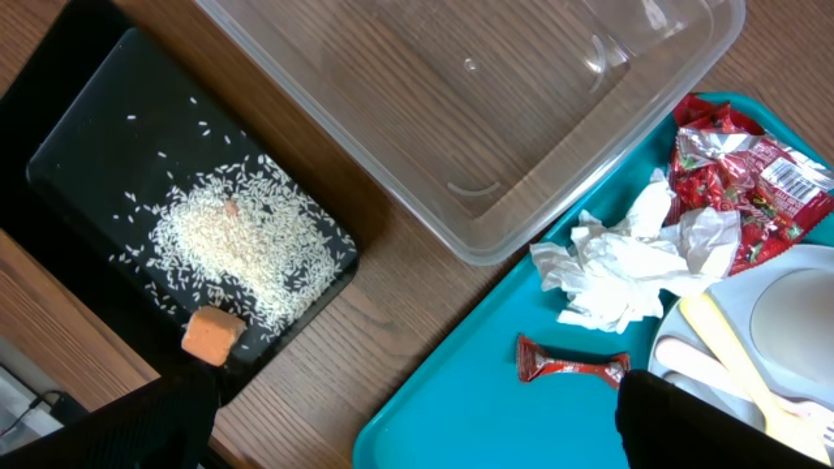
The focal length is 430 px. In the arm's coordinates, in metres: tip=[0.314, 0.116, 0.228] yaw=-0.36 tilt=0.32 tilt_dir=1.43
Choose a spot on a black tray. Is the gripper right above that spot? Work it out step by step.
Black tray: at (97, 162)
Where the gripper would land: (439, 237)
Offset right in the picture ≈ -0.278 m
Offset up in the picture ≈ 0.057 m
Picture right, in the arm's axes = (cos(yaw), sin(yaw)) = (cos(-0.36), sin(-0.36)) = (0.936, -0.352)
Picture up, in the arm's axes = (-sin(yaw), cos(yaw)) = (0.352, 0.936)
Move = offset right × picture right + offset up × picture up = -0.278 × (0.936, -0.352) + 0.057 × (0.352, 0.936) = (-0.240, 0.151) m
Goal = tip + move = (0.314, 0.116) + (-0.240, 0.151) = (0.074, 0.267) m
Distance to move = √((-0.240)² + 0.151²) = 0.284 m
Lined up (within 0.02 m)? 0.284 ≥ 0.02, so no
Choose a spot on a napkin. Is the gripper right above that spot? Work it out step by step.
Napkin: at (635, 258)
Where the gripper would land: (439, 237)
Offset right in the picture ≈ 0.126 m
Offset up in the picture ≈ -0.005 m
Picture right, in the arm's axes = (cos(yaw), sin(yaw)) = (cos(-0.36), sin(-0.36)) = (0.936, -0.352)
Picture up, in the arm's axes = (-sin(yaw), cos(yaw)) = (0.352, 0.936)
Move = offset right × picture right + offset up × picture up = 0.126 × (0.936, -0.352) + (-0.005) × (0.352, 0.936) = (0.116, -0.049) m
Goal = tip + move = (0.314, 0.116) + (0.116, -0.049) = (0.430, 0.067) m
Distance to move = √(0.116² + (-0.049)²) = 0.126 m
Lined up (within 0.02 m)? 0.126 ≥ 0.02, so no
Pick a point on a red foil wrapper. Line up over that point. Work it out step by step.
Red foil wrapper: at (537, 365)
Where the gripper would land: (439, 237)
Offset right in the picture ≈ 0.073 m
Offset up in the picture ≈ -0.089 m
Picture right, in the arm's axes = (cos(yaw), sin(yaw)) = (cos(-0.36), sin(-0.36)) = (0.936, -0.352)
Picture up, in the arm's axes = (-sin(yaw), cos(yaw)) = (0.352, 0.936)
Move = offset right × picture right + offset up × picture up = 0.073 × (0.936, -0.352) + (-0.089) × (0.352, 0.936) = (0.037, -0.109) m
Goal = tip + move = (0.314, 0.116) + (0.037, -0.109) = (0.351, 0.007) m
Distance to move = √(0.037² + (-0.109)²) = 0.115 m
Lined up already (within 0.02 m)? 0.115 ≥ 0.02, so no
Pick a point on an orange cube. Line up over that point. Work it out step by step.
Orange cube: at (215, 327)
Where the gripper would land: (439, 237)
Offset right in the picture ≈ -0.173 m
Offset up in the picture ≈ -0.071 m
Picture right, in the arm's axes = (cos(yaw), sin(yaw)) = (cos(-0.36), sin(-0.36)) = (0.936, -0.352)
Picture up, in the arm's axes = (-sin(yaw), cos(yaw)) = (0.352, 0.936)
Move = offset right × picture right + offset up × picture up = -0.173 × (0.936, -0.352) + (-0.071) × (0.352, 0.936) = (-0.187, -0.006) m
Goal = tip + move = (0.314, 0.116) + (-0.187, -0.006) = (0.127, 0.110) m
Distance to move = √((-0.187)² + (-0.006)²) = 0.187 m
Lined up already (within 0.02 m)? 0.187 ≥ 0.02, so no
